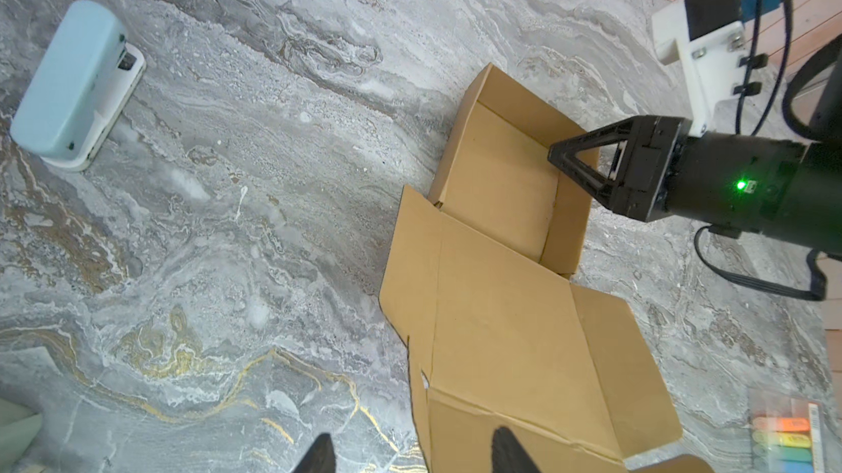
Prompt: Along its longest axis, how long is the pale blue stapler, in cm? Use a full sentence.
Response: The span of the pale blue stapler along its longest direction is 10.2 cm.

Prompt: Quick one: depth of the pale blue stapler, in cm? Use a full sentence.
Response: The picture puts the pale blue stapler at a depth of 22.9 cm.

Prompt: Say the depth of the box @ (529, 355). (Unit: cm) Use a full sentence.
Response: By my estimate, the box @ (529, 355) is 23.8 cm from the camera.

